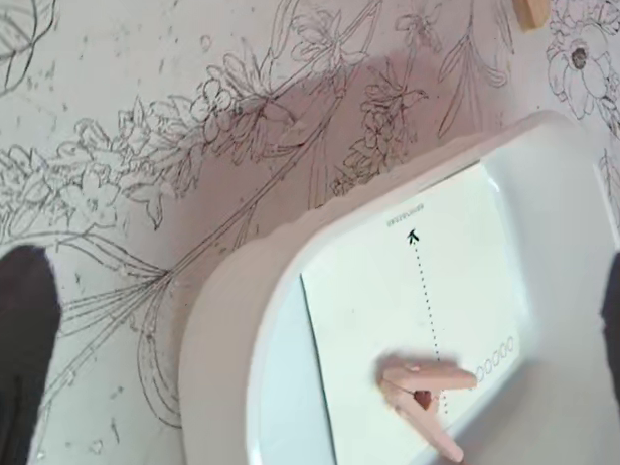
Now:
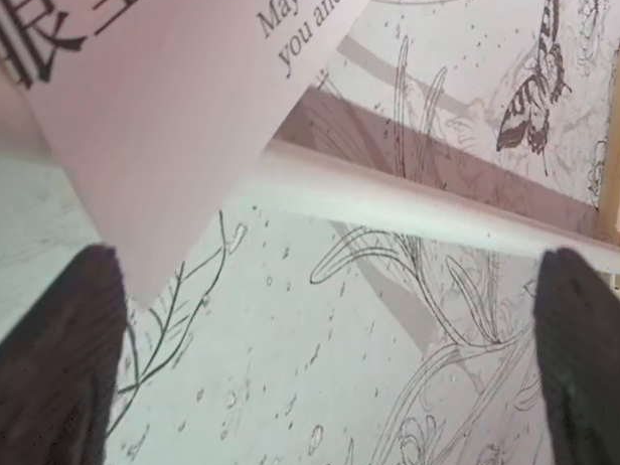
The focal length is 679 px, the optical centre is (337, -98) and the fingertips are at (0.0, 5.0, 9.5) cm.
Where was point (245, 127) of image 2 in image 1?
out of view
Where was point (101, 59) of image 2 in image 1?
out of view
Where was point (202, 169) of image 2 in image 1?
out of view
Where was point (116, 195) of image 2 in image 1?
out of view
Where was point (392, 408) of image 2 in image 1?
[274, 14]
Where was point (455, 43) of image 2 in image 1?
out of view
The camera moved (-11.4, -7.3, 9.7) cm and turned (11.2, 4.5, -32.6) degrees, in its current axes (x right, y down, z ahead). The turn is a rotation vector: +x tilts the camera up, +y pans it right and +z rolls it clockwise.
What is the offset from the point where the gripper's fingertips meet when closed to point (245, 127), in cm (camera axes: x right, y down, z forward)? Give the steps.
Same point in image 1: out of view, so can't triangulate
Depth by eye ≈ 13.1 cm
Right of the camera ≈ -1.8 cm
Down from the camera ≈ 4.1 cm
Offset = (right, down, depth) - fingertips = (-1.8, 4.1, 13.1) - (0.0, 5.0, 9.5) = (-1.8, -0.9, 3.6) cm
Between the fingers? no
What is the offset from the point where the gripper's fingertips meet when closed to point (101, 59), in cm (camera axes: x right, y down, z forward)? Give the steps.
Same point in image 1: out of view, so can't triangulate
Depth by eye ≈ 10.6 cm
Right of the camera ≈ -3.7 cm
Down from the camera ≈ 2.3 cm
Offset = (right, down, depth) - fingertips = (-3.7, 2.3, 10.6) - (0.0, 5.0, 9.5) = (-3.7, -2.7, 1.1) cm
Between the fingers? no
